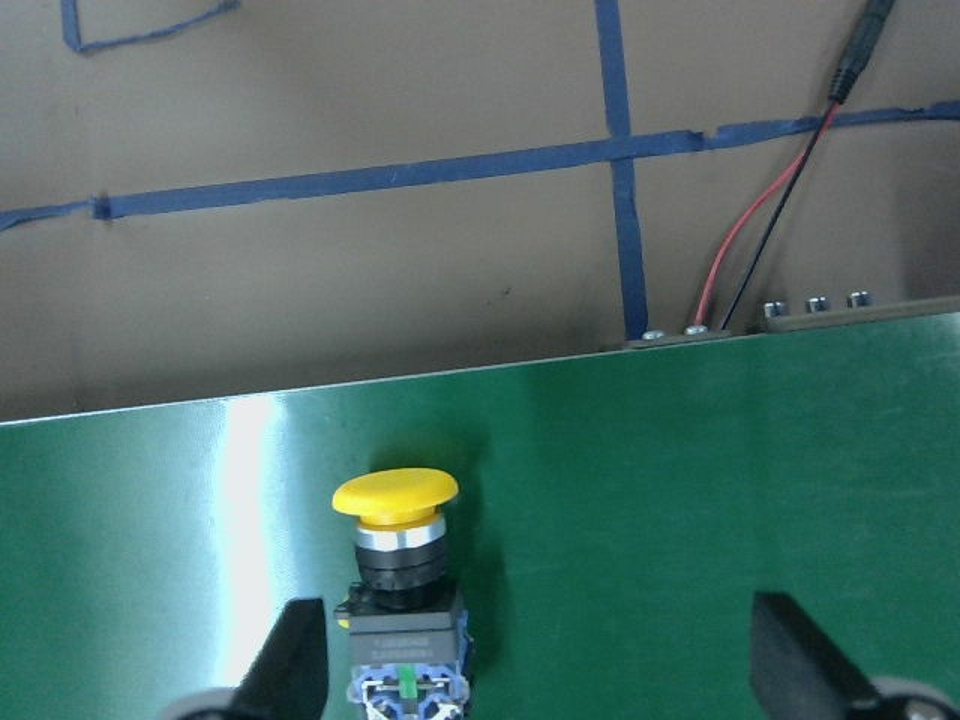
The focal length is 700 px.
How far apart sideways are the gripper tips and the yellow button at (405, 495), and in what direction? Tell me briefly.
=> Best guess: 0.037 m to the left.
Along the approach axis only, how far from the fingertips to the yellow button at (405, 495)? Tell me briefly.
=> Around 0.064 m forward.
